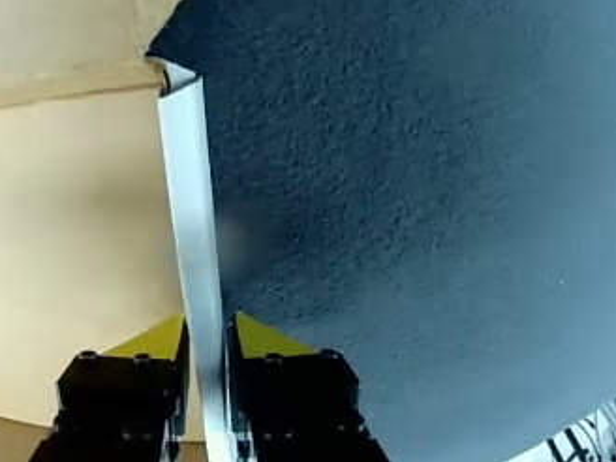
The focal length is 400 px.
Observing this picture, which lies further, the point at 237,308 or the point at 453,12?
the point at 237,308

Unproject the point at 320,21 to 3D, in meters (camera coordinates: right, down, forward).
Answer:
(0.005, -0.050, 0.086)

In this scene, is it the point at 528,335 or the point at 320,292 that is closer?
the point at 320,292

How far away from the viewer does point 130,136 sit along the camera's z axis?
9.3cm

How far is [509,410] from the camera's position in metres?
0.185

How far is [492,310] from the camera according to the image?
14.1cm

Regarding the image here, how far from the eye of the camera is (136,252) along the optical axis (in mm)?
103

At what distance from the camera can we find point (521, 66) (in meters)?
0.100

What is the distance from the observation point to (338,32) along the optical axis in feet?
0.290

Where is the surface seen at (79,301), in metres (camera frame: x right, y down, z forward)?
(-0.069, 0.024, 0.106)

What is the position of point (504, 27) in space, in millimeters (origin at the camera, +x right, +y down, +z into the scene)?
(61, -55, 94)

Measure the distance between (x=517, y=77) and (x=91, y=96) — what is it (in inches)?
4.85

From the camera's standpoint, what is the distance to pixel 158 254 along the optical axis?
4.10 inches

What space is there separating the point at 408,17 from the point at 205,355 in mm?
96

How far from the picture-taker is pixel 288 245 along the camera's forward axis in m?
0.112

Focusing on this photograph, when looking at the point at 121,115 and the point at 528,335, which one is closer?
the point at 121,115

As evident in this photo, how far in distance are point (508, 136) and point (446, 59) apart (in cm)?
3.3

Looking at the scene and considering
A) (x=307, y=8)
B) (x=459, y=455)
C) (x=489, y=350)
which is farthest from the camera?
(x=459, y=455)

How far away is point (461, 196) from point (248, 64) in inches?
2.87

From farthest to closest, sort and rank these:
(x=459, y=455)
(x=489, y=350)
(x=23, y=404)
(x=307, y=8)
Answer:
(x=459, y=455), (x=489, y=350), (x=23, y=404), (x=307, y=8)

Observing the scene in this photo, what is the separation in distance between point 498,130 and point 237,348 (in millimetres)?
95

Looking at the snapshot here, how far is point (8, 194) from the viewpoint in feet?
0.304

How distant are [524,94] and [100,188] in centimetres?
12.8
